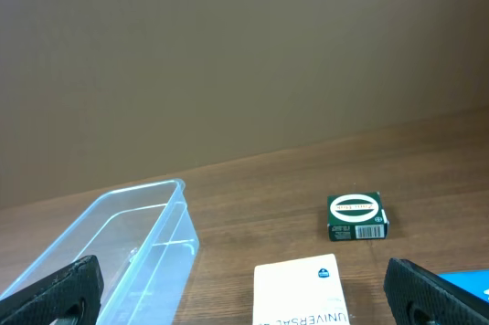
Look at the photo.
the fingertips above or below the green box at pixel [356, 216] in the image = Below.
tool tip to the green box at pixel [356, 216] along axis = 22.2 cm.
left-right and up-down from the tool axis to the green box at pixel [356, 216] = Right 12.2 cm and down 13.2 cm.
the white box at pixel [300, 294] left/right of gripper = Right.
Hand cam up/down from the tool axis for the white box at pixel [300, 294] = Down.
